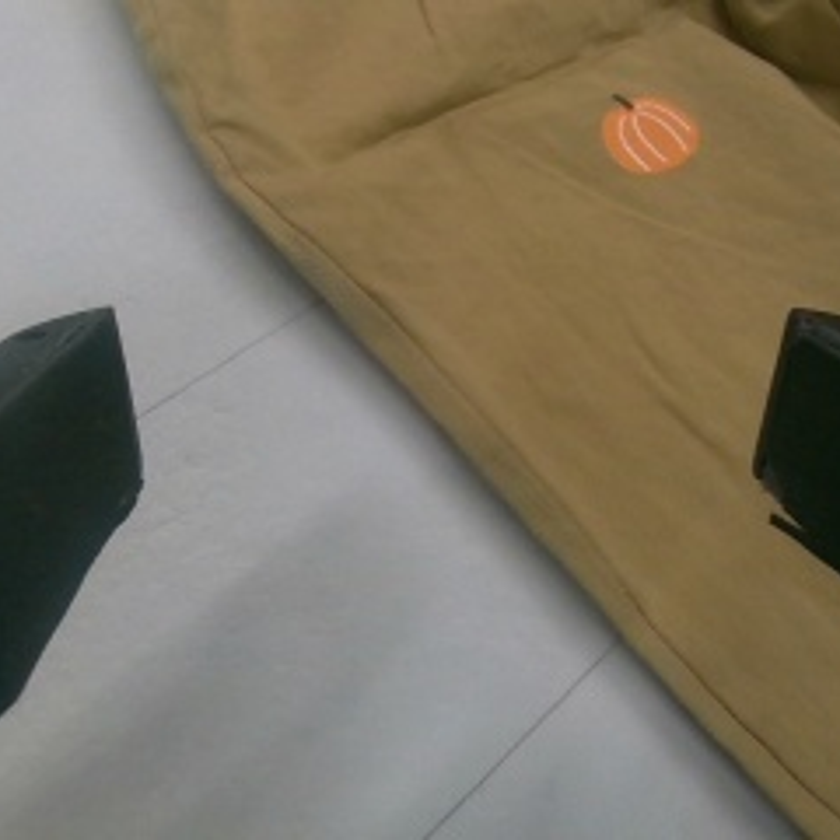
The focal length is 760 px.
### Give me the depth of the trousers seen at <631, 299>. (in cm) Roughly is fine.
Looks like 17 cm.

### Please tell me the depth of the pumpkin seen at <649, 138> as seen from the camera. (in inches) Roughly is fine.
The pumpkin seen at <649, 138> sits about 8 in away.

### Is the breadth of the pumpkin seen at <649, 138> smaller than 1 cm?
no

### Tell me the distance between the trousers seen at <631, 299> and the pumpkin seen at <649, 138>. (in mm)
roughly 52 mm

